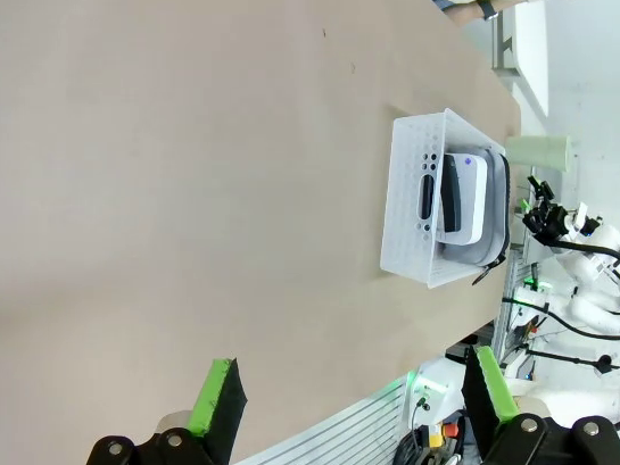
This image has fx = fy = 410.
Prompt: If I drew a straight line from pixel (110,428) to pixel (190,58), how long would it be, in centimeters?
Response: About 28.1cm

Prompt: How far back from the lens is pixel (325,340), in centimeters?
Response: About 45.2cm

Prompt: Which of pixel (423,428) and pixel (154,43) is at the front, depth-wise?
Response: Pixel (154,43)

Prompt: I'm wondering how far pixel (154,43) is from pixel (423,428). Use centimeters.
Response: About 110.9cm

Prompt: What is the distance between the camera and pixel (190,58), in centimeters?
Response: About 28.0cm

Prompt: need distance pixel (115,383) to pixel (325,340)
Use centimeters.
Response: About 24.9cm

